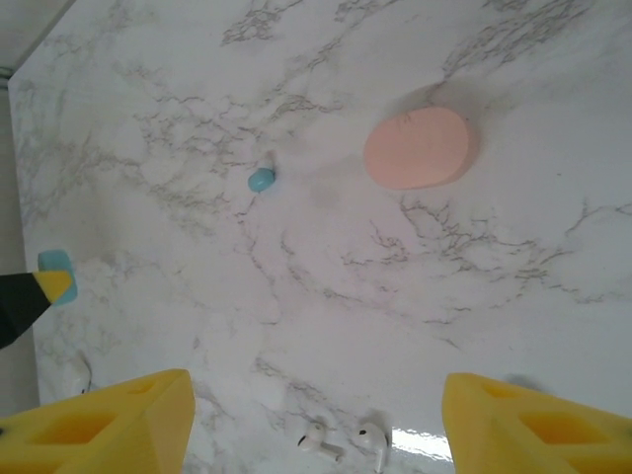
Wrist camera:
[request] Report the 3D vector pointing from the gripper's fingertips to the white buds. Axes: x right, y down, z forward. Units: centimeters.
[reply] (3.3, 9.4, 14.9)
